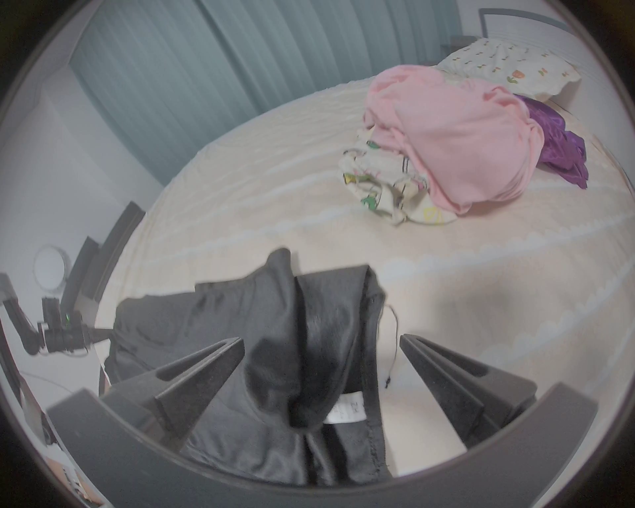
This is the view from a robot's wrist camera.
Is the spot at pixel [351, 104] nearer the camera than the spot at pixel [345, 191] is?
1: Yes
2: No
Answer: 2
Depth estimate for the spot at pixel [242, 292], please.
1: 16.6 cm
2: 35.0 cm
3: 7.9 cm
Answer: 1
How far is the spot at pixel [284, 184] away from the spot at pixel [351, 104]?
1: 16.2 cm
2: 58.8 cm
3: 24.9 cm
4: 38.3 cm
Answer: 4
